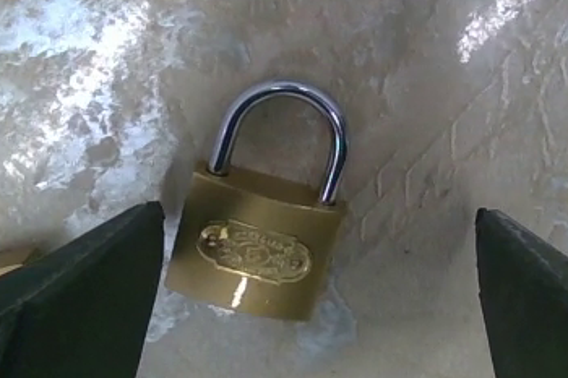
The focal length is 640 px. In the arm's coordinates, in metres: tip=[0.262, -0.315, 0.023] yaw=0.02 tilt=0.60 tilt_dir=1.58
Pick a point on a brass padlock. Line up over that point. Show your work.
Brass padlock: at (258, 247)
Where the gripper would land: (317, 217)
Offset right in the picture ≈ -0.013 m
Offset up in the picture ≈ -0.006 m
Picture right, in the arm's axes = (cos(yaw), sin(yaw)) = (cos(0.02), sin(0.02)) = (1.000, 0.020)
Picture up, in the arm's axes = (-sin(yaw), cos(yaw)) = (-0.020, 1.000)
Move = offset right × picture right + offset up × picture up = -0.013 × (1.000, 0.020) + (-0.006) × (-0.020, 1.000) = (-0.013, -0.006) m
Target = tip + move = (0.262, -0.315) + (-0.013, -0.006) = (0.249, -0.321) m
Length of the move = √((-0.013)² + (-0.006)²) = 0.014 m
Lined up before moving (within 0.02 m)? 0.014 < 0.02, so yes
